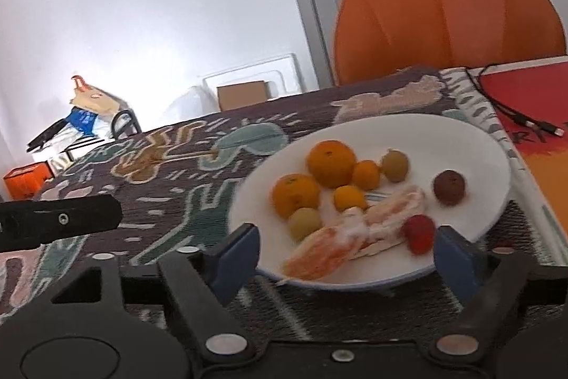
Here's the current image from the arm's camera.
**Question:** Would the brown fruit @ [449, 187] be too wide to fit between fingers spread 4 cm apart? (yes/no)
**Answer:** No.

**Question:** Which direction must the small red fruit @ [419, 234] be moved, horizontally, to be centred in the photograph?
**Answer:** Left.

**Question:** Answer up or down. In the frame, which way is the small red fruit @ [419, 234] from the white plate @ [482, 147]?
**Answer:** Down.

